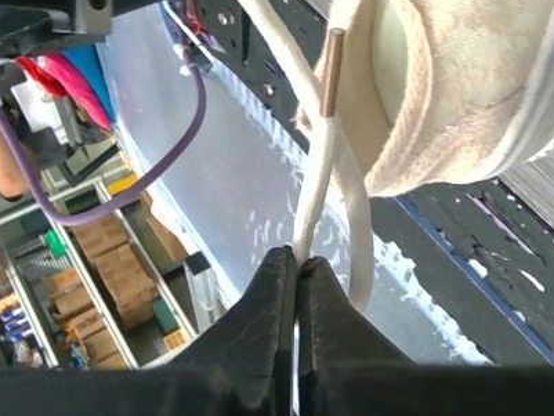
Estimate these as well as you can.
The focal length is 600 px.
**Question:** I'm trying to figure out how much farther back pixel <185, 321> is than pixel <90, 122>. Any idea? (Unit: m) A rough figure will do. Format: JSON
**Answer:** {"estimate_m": 2.2}

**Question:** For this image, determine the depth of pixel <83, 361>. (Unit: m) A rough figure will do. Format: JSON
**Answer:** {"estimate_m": 3.6}

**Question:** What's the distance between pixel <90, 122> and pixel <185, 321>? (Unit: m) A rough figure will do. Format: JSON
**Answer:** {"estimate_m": 2.3}

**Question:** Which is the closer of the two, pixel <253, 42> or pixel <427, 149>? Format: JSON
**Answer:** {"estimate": "pixel <427, 149>"}

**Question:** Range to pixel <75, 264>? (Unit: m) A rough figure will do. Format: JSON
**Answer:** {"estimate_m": 3.8}

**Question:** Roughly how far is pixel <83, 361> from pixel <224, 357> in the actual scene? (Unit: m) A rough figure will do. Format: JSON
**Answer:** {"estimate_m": 3.8}

